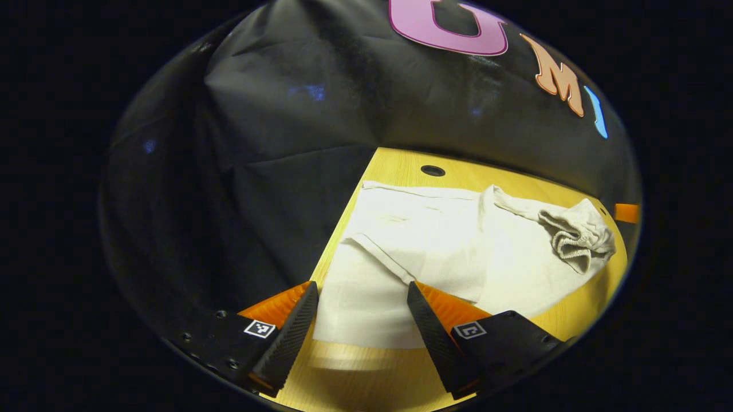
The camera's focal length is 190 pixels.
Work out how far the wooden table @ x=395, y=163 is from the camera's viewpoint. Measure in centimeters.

39 centimeters

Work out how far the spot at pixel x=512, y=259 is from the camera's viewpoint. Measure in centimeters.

16 centimeters

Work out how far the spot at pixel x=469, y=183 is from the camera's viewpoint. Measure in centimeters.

33 centimeters

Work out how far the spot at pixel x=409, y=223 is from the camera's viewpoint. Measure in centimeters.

21 centimeters

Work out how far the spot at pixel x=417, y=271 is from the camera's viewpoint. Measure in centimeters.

16 centimeters

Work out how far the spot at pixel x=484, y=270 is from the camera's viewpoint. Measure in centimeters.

15 centimeters

